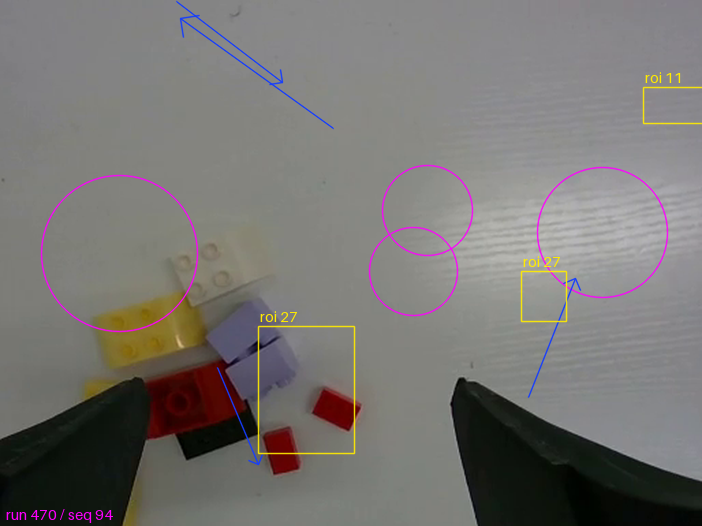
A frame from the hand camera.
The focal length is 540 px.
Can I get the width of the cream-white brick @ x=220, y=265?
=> 32 mm
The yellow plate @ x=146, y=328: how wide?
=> 31 mm
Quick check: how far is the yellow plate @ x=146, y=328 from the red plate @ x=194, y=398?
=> 47 mm
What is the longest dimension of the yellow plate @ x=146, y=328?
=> 59 mm
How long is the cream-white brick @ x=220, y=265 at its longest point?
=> 51 mm
